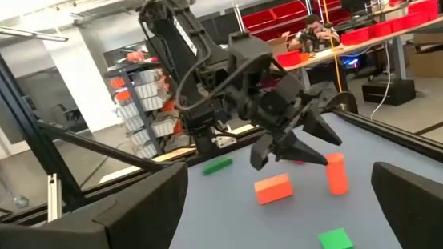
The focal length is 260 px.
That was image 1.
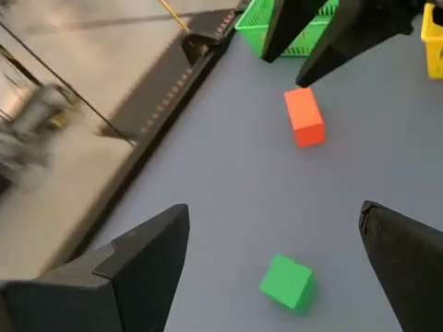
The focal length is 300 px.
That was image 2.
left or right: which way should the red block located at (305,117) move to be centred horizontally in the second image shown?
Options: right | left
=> left
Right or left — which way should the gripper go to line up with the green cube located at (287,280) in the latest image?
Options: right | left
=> right
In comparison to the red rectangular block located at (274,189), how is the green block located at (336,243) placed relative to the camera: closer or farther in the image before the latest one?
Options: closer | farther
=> closer
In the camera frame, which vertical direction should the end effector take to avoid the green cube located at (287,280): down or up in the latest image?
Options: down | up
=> up
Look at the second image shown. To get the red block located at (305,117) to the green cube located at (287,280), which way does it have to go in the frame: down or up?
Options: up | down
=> down
